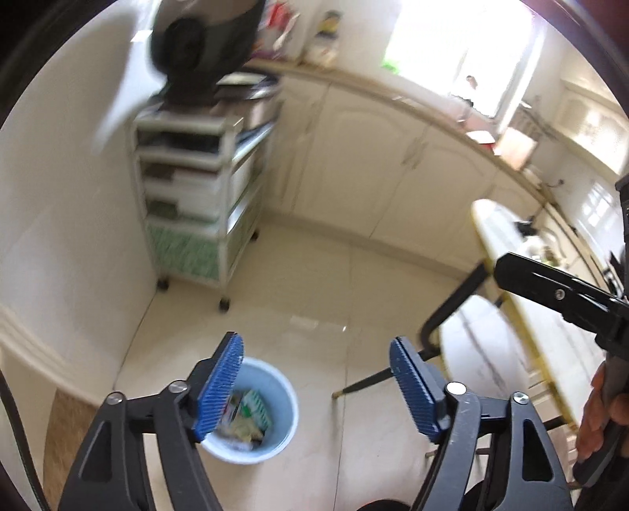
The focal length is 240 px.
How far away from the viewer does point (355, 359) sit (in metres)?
0.975

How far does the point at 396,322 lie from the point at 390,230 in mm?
482

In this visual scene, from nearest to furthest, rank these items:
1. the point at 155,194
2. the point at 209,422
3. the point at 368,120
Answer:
the point at 209,422, the point at 155,194, the point at 368,120

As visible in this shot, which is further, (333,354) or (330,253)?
(330,253)

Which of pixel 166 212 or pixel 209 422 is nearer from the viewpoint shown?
pixel 209 422

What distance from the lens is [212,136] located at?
52.1 centimetres

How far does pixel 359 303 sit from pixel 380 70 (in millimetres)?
1362

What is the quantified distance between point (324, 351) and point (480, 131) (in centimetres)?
163.5

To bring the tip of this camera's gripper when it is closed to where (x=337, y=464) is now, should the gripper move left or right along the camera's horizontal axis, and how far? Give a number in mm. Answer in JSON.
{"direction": "right", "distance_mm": 61}

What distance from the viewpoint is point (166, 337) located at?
82.0 centimetres

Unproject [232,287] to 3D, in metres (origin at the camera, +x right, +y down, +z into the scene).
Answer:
(-0.377, 0.044, 1.043)

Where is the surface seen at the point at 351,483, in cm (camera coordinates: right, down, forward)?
(11.0, 71.9, 65.2)

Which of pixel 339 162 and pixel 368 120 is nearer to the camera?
pixel 368 120

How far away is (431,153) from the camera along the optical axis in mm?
931

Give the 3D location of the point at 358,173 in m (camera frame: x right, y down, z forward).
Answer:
(0.176, -0.476, 1.070)

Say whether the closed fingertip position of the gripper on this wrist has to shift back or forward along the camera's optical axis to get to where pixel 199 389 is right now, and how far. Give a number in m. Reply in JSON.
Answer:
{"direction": "back", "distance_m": 0.061}

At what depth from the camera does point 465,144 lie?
86.1 centimetres

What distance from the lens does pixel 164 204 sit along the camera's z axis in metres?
0.704

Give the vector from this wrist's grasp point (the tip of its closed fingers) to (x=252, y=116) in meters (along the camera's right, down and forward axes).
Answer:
(-0.182, -0.469, 0.425)

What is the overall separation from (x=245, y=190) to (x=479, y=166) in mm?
1052

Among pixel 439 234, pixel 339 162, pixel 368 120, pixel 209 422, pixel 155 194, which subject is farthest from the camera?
pixel 439 234

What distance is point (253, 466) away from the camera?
623mm

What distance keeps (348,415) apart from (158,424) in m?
0.906

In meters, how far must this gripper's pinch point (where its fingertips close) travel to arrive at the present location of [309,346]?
0.865

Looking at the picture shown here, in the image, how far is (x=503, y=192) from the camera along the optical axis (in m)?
0.978

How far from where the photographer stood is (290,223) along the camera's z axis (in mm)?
1339

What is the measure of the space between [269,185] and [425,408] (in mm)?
1233
